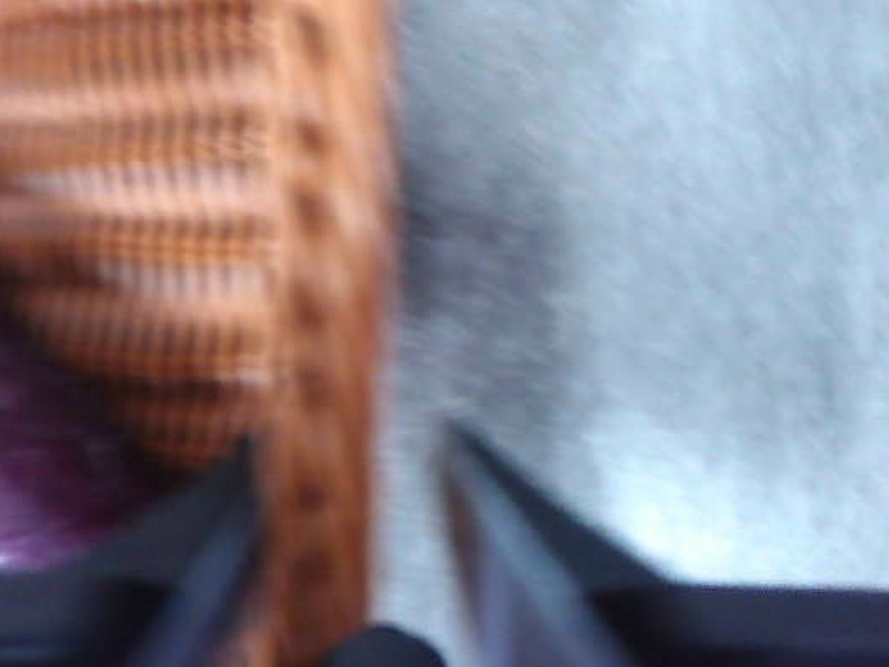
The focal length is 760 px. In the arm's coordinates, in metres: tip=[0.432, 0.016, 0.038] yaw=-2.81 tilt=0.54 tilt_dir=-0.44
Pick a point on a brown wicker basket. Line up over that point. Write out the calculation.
Brown wicker basket: pixel (130, 70)
Where the gripper would land: (417, 410)
Error right in the picture ~ -0.059 m
Error up in the picture ~ 0.069 m
Picture right, in the arm's axes = (cos(yaw), sin(yaw)) = (cos(-2.81), sin(-2.81)) = (-0.946, -0.326)
Picture up, in the arm's axes = (-sin(yaw), cos(yaw)) = (0.326, -0.946)
Move = error right * picture right + error up * picture up = -0.059 * (-0.946, -0.326) + 0.069 * (0.326, -0.946) = (0.078, -0.046) m
Goal = tip + move = (0.432, 0.016) + (0.078, -0.046) = (0.510, -0.030) m
Length of the move = sqrt(0.078**2 + (-0.046)**2) = 0.091 m
Lined up before the move (within 0.02 m)? 0.091 >= 0.02, so no
